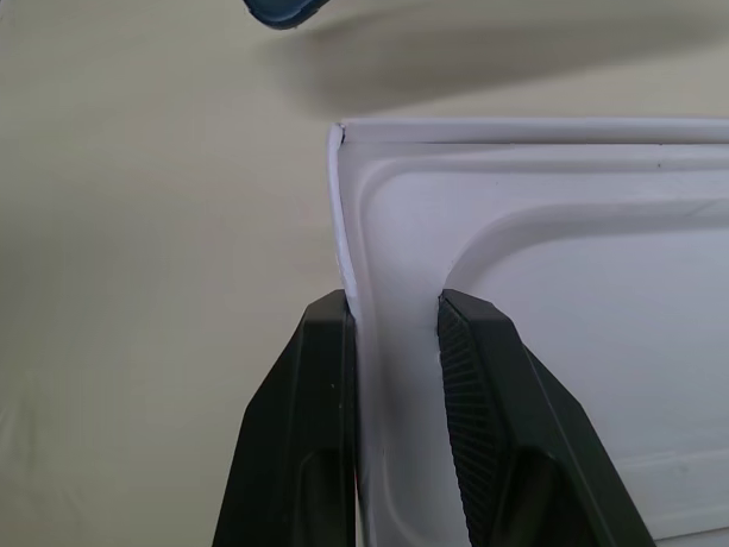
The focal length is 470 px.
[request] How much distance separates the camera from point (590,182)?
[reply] 11.9 cm
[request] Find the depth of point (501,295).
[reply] 10.7 cm
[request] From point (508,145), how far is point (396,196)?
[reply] 3.4 cm
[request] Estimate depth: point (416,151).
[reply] 11.5 cm
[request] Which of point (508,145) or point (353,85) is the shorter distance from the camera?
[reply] point (508,145)
